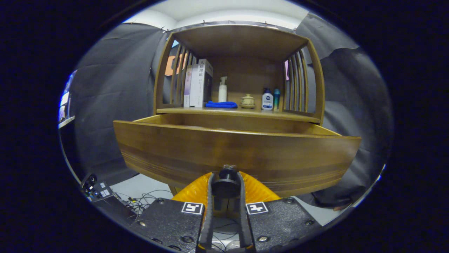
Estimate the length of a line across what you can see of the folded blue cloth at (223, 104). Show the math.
Actual span ≈ 14.4 cm
Endpoints: (205, 104), (237, 105)
Span in pixels = √((237 - 205)² + (105 - 104)²) = 32 px
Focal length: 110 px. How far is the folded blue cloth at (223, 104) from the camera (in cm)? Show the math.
Distance from the camera = focal length × actual span / span in pixels = 110 × 14.4 / 32 = 49.5 cm
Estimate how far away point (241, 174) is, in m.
0.12
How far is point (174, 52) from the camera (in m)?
0.87
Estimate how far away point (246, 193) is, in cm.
8.7
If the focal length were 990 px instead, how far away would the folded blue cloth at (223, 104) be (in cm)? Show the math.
Distance from the camera = focal length × actual span / span in pixels = 990 × 14.4 / 32 = 445.5 cm
